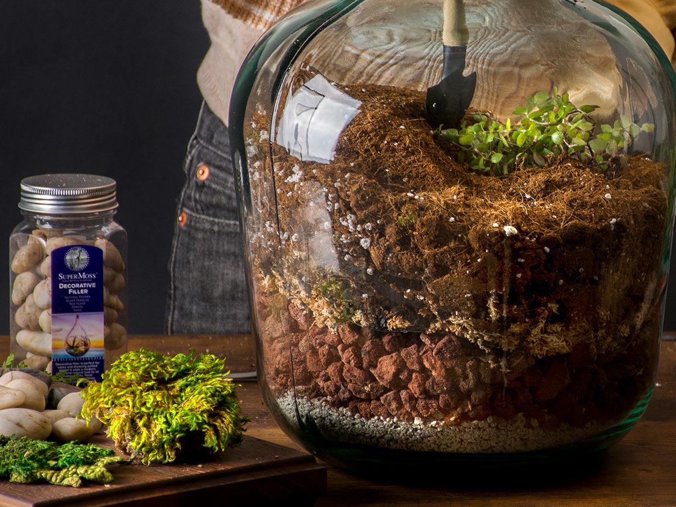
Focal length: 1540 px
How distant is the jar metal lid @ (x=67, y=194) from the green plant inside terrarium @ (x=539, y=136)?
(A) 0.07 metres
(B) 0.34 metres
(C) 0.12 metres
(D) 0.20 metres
B
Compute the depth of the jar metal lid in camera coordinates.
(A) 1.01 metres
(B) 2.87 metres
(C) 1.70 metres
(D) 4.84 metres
A
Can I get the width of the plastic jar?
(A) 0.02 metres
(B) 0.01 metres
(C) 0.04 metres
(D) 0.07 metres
D
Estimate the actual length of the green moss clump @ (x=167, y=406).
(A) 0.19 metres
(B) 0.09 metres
B
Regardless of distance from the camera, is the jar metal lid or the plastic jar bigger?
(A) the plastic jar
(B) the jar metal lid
A
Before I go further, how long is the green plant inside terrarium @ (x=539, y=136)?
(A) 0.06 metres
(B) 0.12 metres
B
